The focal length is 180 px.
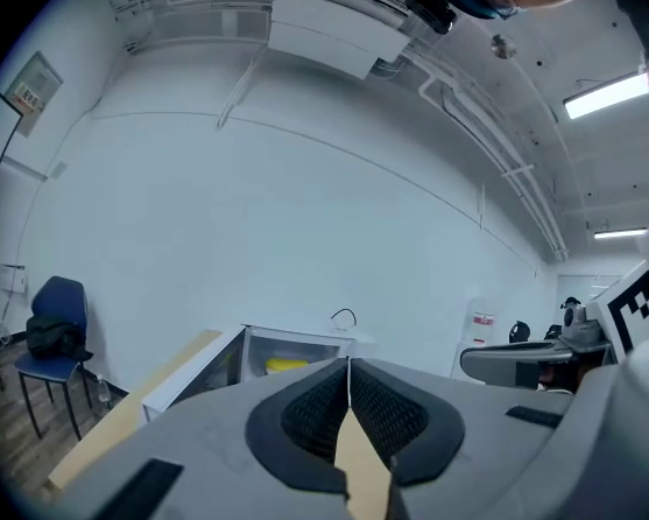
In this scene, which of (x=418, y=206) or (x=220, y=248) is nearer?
(x=220, y=248)

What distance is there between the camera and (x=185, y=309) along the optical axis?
0.82 m

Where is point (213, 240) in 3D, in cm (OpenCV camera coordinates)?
(-60.2, -10.9, 89.2)

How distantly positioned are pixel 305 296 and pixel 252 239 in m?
0.44

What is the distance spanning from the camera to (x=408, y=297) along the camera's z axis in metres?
1.19

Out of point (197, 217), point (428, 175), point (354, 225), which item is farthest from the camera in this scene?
point (428, 175)

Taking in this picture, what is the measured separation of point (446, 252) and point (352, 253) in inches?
36.91

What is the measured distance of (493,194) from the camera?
1698 mm

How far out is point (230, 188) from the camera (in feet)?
3.06

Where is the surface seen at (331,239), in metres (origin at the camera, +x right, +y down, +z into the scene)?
(0.042, -0.125, 1.071)

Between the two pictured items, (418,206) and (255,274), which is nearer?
(255,274)

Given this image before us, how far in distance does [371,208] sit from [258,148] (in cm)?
83.1

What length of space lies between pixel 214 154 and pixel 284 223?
0.62 meters

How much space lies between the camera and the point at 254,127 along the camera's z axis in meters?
0.99

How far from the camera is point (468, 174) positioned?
157.1 cm

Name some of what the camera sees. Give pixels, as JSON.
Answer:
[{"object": "corn", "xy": [286, 364]}]

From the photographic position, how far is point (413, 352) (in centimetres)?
117.4

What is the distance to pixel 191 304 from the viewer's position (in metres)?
0.83
